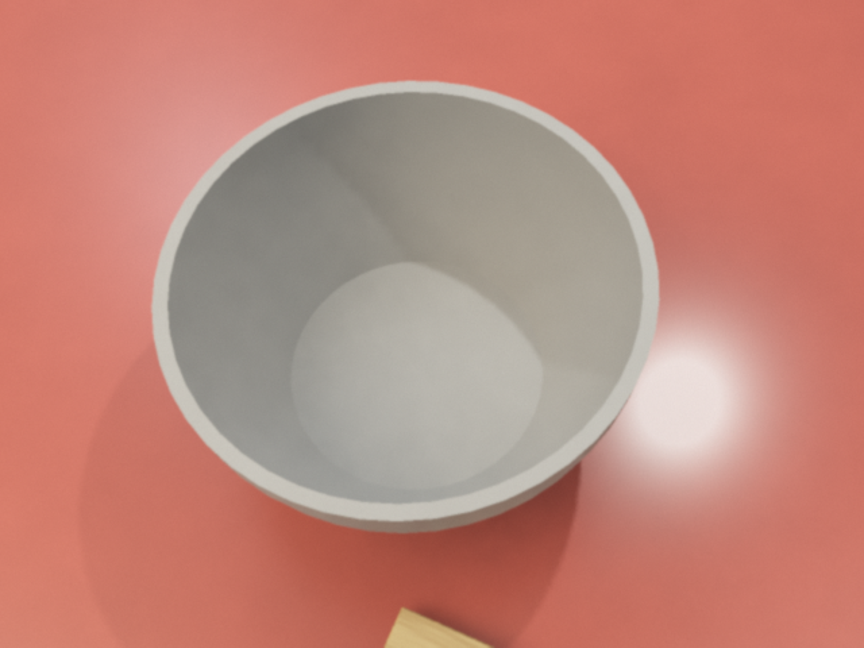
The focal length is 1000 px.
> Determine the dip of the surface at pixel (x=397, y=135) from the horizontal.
Approx. 76 degrees
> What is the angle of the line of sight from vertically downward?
Approx. 28 degrees
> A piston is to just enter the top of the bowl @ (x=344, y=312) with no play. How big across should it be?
Approx. 5 in
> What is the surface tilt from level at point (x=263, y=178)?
Approx. 79 degrees
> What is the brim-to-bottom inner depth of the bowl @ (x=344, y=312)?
Approx. 2 in
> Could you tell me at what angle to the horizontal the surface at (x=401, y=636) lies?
Approx. 0 degrees
